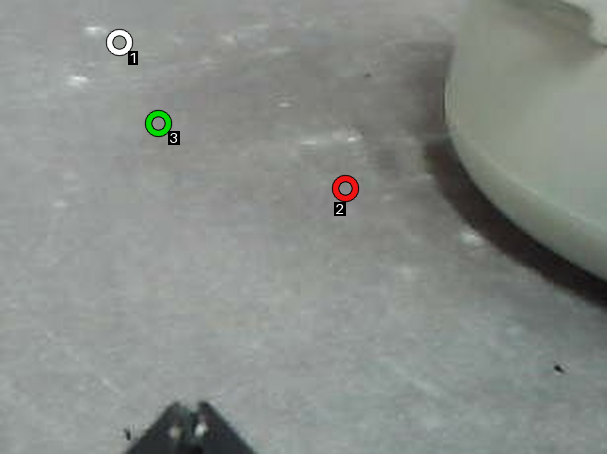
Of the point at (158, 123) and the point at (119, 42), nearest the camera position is the point at (158, 123).
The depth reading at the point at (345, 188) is 0.40m.
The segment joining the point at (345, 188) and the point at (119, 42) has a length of 0.20m.
